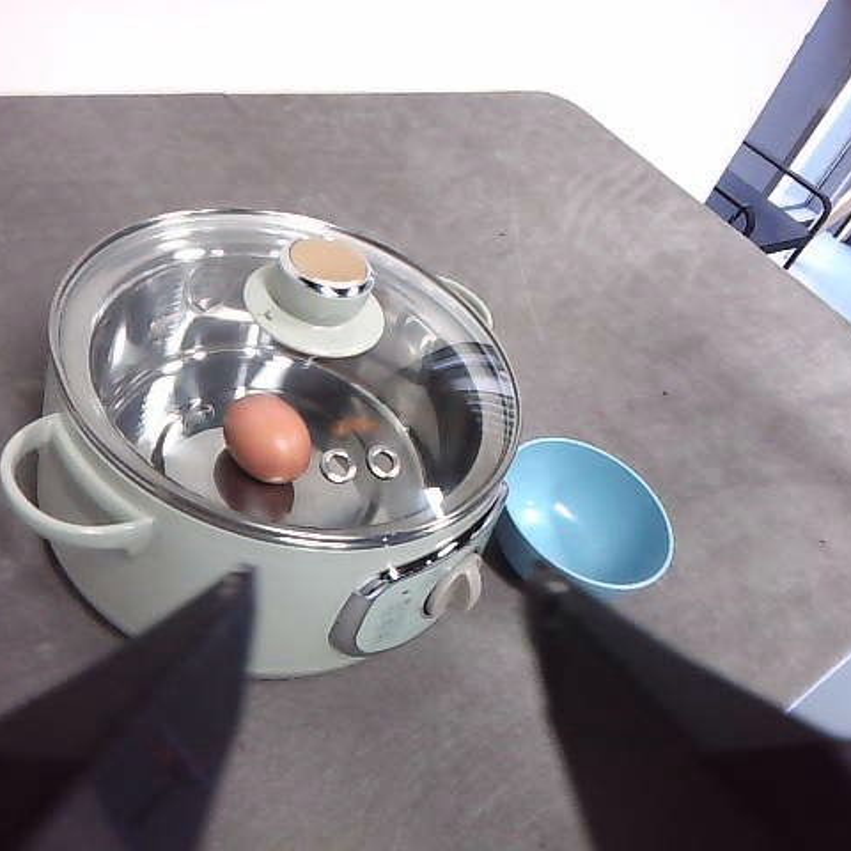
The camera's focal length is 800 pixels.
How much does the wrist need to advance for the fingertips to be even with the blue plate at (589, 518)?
approximately 38.6 cm
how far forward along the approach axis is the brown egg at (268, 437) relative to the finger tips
approximately 30.0 cm
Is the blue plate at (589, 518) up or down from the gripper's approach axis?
down
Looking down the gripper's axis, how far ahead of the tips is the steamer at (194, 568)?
approximately 19.1 cm
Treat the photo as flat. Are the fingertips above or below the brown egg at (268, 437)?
below
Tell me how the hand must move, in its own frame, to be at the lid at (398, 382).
0.4 cm right / 8.3 cm down / 38.2 cm forward
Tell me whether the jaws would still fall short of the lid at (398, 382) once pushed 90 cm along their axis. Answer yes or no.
no
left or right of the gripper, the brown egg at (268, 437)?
left
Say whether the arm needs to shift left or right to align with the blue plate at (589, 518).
right
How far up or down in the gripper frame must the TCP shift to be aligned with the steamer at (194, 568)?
10.9 cm down
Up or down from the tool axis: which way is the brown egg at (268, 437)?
down
